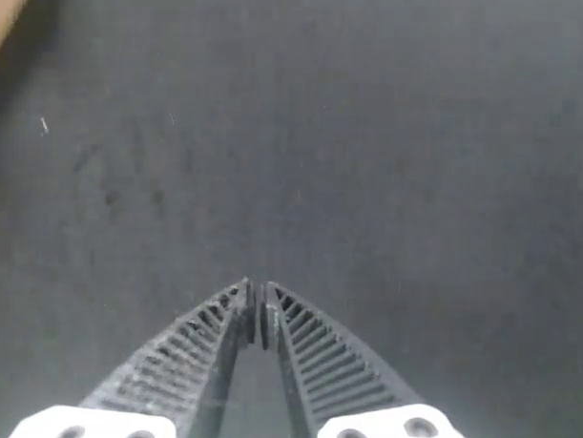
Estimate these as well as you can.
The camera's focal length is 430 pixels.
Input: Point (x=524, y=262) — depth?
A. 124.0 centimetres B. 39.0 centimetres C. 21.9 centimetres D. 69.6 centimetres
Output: C.
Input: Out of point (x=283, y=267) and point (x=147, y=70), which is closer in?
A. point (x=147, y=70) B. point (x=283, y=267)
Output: B.
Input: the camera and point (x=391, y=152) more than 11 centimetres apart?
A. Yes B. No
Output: A.
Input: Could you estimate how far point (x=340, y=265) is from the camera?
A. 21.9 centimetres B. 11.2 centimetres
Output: A.
